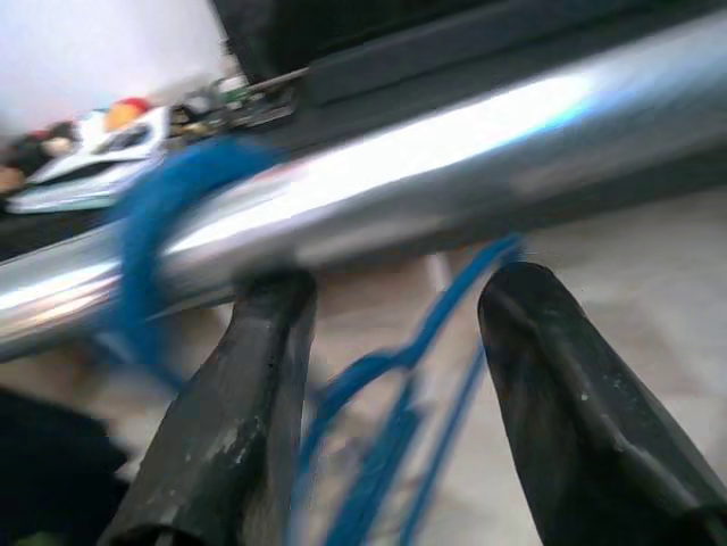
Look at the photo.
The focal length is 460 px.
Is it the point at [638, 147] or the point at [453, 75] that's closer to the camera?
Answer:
the point at [638, 147]
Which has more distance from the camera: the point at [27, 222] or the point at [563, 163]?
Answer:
the point at [27, 222]
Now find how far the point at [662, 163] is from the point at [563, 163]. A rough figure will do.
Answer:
2 cm
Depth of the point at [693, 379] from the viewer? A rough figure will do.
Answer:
82 cm
